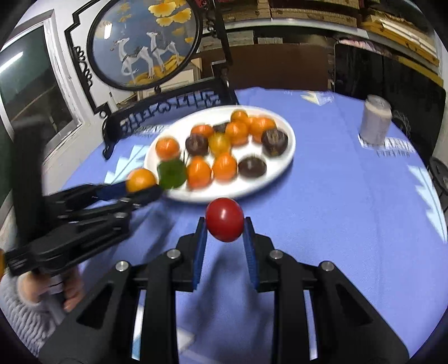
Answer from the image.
In terms of distance to the camera, between the red tomato at (x=224, y=219) and the round painted screen at (x=146, y=42) the larger belongs to the round painted screen.
The red tomato at (x=224, y=219) measures 2.6 centimetres across.
The estimated depth of the purple patterned cloth at (x=336, y=209) from the camera is 18.2 centimetres.
